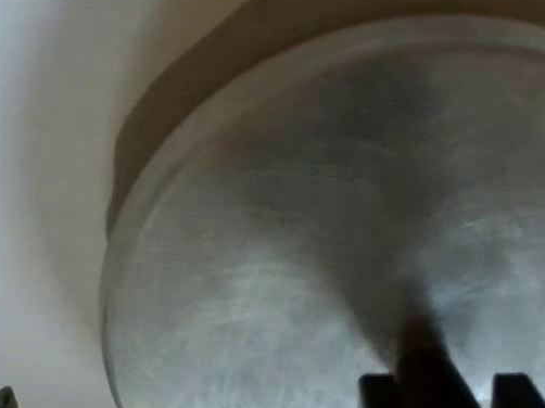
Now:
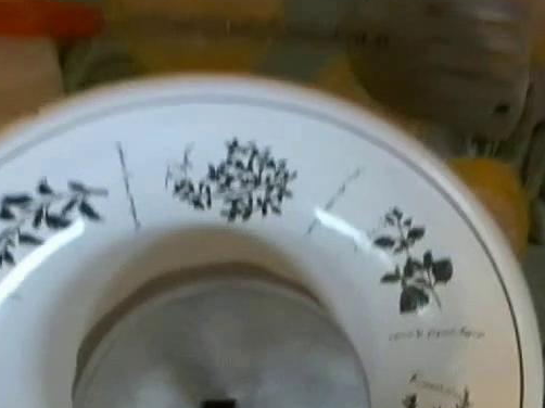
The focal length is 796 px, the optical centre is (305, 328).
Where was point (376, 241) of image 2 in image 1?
out of view
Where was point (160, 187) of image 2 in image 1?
out of view
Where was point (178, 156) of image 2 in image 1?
out of view
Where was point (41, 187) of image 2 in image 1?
out of view
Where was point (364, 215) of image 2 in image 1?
out of view
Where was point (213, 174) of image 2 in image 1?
out of view
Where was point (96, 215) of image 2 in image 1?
out of view
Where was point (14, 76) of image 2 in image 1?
out of view
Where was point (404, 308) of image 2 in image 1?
out of view
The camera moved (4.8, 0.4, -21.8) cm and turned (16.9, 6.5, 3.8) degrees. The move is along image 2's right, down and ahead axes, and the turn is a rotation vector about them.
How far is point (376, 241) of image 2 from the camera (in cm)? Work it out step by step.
Match in image 1: out of view, so can't triangulate
Depth ≈ 40.7 cm
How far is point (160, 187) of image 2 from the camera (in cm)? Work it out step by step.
Match in image 1: out of view, so can't triangulate
Depth ≈ 37.6 cm
